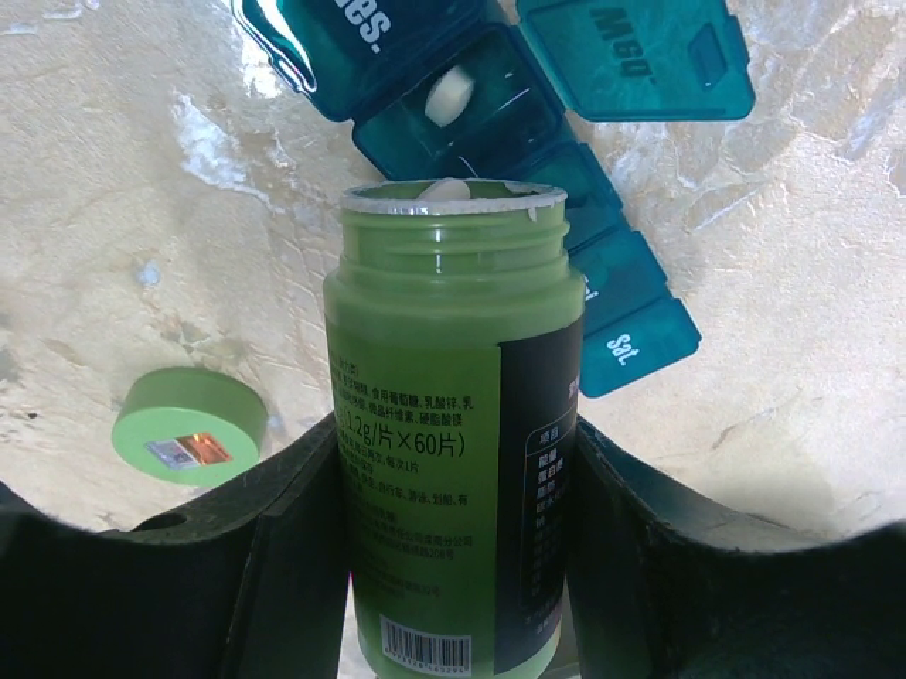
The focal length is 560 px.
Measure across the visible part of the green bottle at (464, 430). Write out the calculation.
Physical size ≈ 4.4 cm
Opposite edges: (337, 430), (574, 430)
Size in the image = 574 - 337 = 237 px
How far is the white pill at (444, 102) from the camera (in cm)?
10.6
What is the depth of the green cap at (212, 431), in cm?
18.3
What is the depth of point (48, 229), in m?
0.15
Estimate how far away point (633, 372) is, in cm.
17.4
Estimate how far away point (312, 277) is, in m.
0.17
